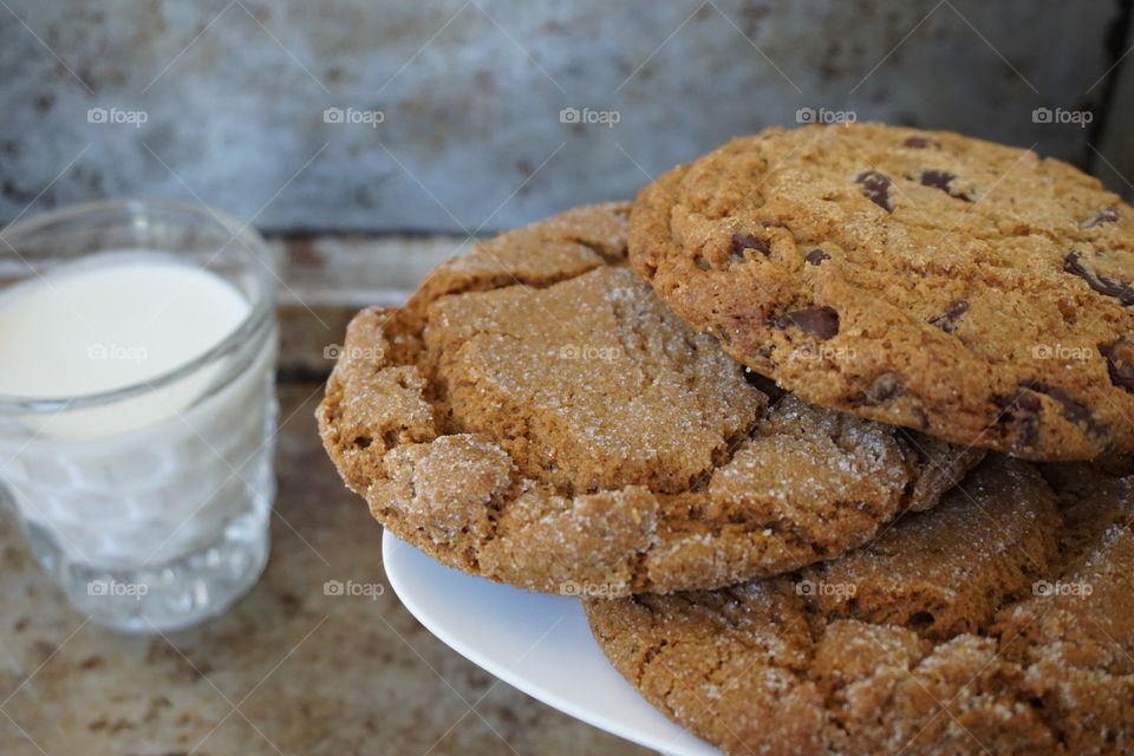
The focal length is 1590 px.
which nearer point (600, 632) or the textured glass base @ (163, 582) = Point (600, 632)
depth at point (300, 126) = 15 inches
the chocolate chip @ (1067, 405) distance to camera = 9 inches
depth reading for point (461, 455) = 10 inches
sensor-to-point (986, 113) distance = 15 inches
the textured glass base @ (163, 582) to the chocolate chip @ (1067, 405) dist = 8 inches
